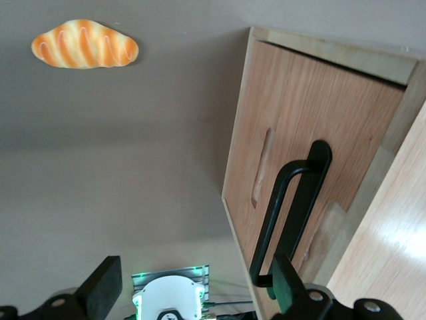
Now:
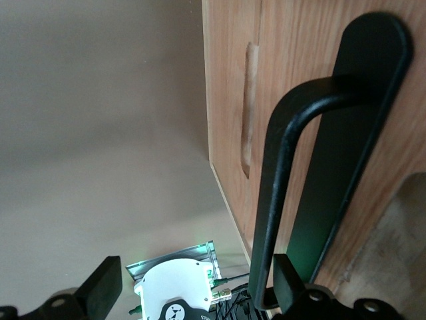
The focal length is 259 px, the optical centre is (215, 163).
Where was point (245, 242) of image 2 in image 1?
[244, 256]
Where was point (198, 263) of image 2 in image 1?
[192, 283]
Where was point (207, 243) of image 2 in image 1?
[204, 266]
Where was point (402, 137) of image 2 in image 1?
[328, 187]
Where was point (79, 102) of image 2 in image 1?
[143, 137]
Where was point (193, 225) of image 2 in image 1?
[196, 247]
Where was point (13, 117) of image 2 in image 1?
[97, 140]
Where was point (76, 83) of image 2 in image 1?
[146, 125]
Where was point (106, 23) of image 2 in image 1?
[178, 92]
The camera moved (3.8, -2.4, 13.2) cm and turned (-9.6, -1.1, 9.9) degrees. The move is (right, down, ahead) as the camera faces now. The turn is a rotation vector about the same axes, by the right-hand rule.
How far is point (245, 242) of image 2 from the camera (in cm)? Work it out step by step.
Same point in image 1: (244, 256)
Lens distortion: small
Corrected for the turn = (244, 256) rotated by (9.6, 1.1, -9.9) degrees = (259, 203)
Disparity in y = 203 - 242 = -39 px
Pixels from centre = 203 - 163 = 40 px
Depth = (focal length · move down - pixels from centre · move ahead) / disparity = (259 · (-2.4) - 40 · 13.2) / (-39) = (-621.6 - 528) / (-39) = -1149.6 / (-39) = 29.5 cm
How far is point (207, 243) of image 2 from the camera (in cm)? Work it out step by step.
Same point in image 1: (204, 266)
Lens distortion: small
Corrected for the turn = (204, 266) rotated by (9.6, 1.1, -9.9) degrees = (223, 219)
Disparity in y = 219 - 243 = -24 px
Pixels from centre = 219 - 163 = 56 px
Depth = (focal length · move down - pixels from centre · move ahead) / disparity = (259 · (-2.4) - 56 · 13.2) / (-24) = (-621.6 - 739.2) / (-24) = -1360.8 / (-24) = 56.7 cm
